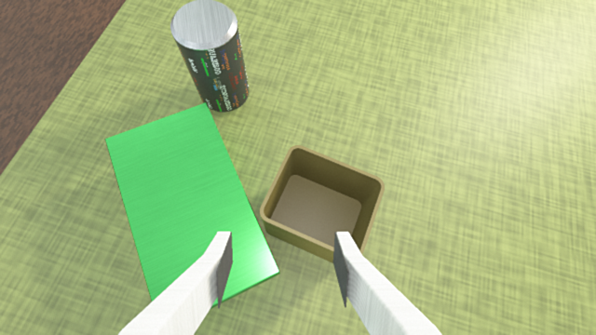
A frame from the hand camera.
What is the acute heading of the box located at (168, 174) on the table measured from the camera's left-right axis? 64°
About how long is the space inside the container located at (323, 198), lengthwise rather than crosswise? 9.3 cm
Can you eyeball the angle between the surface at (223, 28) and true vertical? 89°
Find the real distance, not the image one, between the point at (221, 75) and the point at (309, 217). 18.9 cm
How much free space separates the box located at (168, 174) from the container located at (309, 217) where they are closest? 0.4 cm
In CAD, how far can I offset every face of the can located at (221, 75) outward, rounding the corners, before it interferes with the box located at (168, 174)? 2.4 cm
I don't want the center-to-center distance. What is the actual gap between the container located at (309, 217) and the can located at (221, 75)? 11.5 cm
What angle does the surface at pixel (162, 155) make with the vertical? 90°
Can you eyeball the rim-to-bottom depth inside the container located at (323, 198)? 7.8 cm
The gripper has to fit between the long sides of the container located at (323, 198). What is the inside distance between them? 7.6 cm
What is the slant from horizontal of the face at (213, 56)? 90°
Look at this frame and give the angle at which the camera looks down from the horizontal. 69°
